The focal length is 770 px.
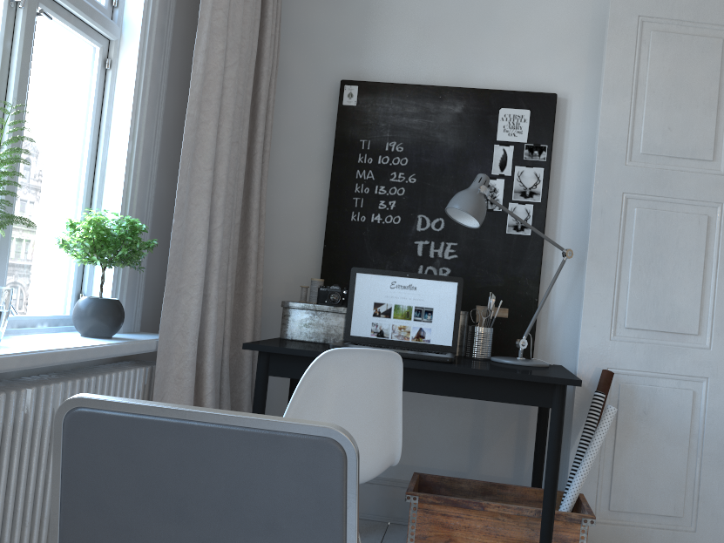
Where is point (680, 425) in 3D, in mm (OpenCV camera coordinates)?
(1292, 626, 3100)

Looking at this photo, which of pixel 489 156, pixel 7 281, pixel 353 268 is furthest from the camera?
pixel 489 156

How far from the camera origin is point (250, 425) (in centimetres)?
102

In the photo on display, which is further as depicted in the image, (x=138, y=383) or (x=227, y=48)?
(x=227, y=48)

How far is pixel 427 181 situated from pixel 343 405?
148 centimetres

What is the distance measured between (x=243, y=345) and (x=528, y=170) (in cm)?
145

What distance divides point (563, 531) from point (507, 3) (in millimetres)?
2208

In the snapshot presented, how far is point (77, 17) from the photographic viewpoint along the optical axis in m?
2.47

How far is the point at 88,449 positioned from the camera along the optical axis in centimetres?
107

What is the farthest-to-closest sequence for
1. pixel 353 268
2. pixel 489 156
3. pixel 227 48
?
pixel 489 156
pixel 353 268
pixel 227 48

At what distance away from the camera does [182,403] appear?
8.91ft

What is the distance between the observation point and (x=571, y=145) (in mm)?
3322

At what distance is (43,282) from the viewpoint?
8.11 feet

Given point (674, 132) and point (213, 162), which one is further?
point (674, 132)

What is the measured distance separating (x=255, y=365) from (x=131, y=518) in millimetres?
2270

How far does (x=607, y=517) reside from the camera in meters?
3.10

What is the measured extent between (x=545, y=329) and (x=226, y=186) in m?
1.48

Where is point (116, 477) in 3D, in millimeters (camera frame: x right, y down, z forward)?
(-335, 280, 1066)

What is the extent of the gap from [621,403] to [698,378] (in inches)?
13.1

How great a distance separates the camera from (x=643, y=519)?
10.2 ft

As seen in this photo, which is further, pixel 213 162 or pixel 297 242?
pixel 297 242

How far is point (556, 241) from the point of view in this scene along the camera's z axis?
3.31m

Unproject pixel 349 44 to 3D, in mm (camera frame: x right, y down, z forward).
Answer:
(-55, -1025, 3495)
